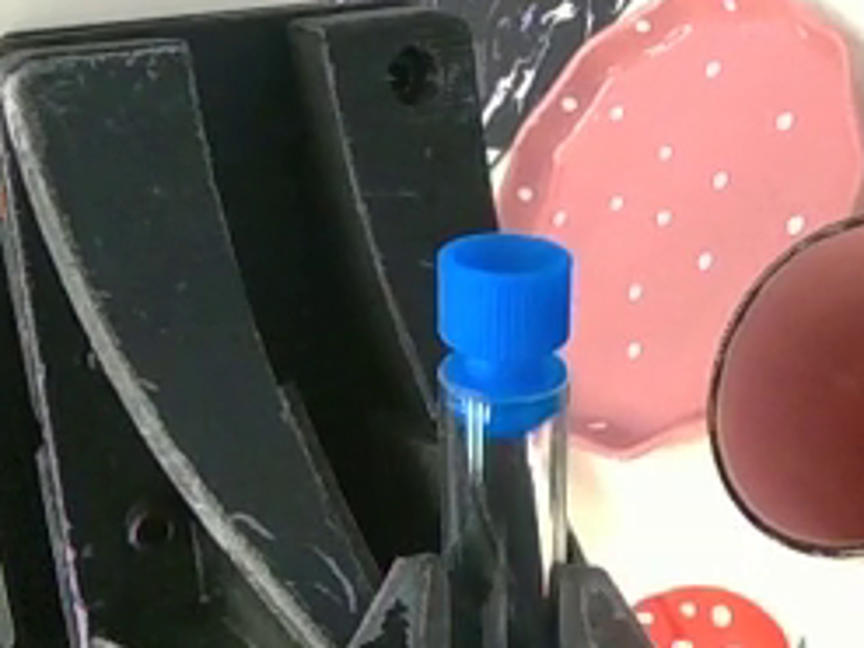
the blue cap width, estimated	12 millimetres
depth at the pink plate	548 millimetres
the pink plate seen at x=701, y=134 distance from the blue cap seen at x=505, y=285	442 millimetres
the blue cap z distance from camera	123 millimetres
